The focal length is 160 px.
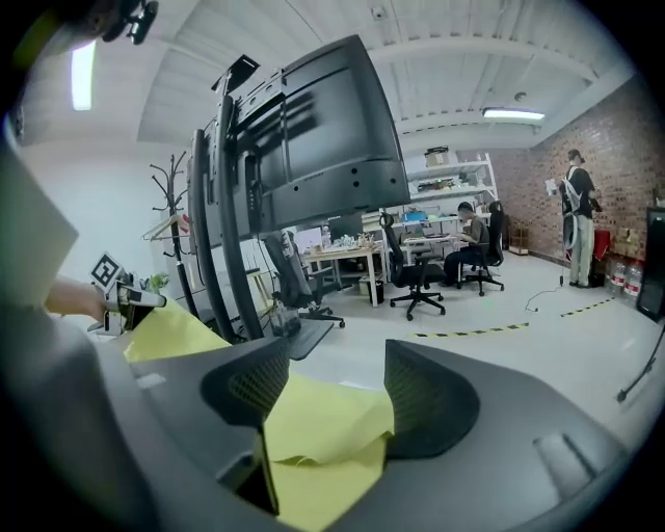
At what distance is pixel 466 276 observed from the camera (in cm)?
183.5

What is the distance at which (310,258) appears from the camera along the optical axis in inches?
89.10

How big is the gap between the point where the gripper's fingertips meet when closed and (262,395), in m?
0.055

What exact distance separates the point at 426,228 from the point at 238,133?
2.572 m

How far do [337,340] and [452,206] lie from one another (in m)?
2.923

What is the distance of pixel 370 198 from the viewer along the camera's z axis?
310 mm

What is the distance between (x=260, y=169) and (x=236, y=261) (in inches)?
11.94

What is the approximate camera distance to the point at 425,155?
6.734 ft

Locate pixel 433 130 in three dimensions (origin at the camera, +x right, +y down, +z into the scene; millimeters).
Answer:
(1863, -2471, 2092)

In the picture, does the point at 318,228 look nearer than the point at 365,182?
No

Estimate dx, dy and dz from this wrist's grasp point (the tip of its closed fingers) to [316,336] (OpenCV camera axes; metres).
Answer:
(-0.055, 0.211, 0.429)

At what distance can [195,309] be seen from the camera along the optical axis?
86.3 cm

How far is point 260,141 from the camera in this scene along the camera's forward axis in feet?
1.378

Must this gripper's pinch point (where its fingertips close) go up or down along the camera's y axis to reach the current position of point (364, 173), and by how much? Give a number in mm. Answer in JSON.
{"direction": "up", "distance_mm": 245}

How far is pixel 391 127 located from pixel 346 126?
108mm

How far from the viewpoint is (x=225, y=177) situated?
1.178ft

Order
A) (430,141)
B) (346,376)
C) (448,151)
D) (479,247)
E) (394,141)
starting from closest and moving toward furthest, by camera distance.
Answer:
1. (394,141)
2. (346,376)
3. (479,247)
4. (448,151)
5. (430,141)

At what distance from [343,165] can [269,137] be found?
1.004 feet

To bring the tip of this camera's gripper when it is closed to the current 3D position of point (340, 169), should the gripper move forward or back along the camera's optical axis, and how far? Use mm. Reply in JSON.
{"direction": "forward", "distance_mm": 212}

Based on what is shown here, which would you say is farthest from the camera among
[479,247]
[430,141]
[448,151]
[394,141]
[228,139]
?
[430,141]

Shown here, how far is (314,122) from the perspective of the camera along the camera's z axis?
339 mm

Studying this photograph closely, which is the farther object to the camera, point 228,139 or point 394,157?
point 228,139

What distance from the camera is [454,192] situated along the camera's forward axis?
6.624 ft

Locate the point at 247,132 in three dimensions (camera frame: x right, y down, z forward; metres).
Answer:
(-0.301, -0.461, 0.416)

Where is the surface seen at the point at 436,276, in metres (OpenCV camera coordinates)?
(1.001, 0.132, 1.357)

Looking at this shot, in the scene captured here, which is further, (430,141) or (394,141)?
(430,141)

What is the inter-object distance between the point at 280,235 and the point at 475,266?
2.428m
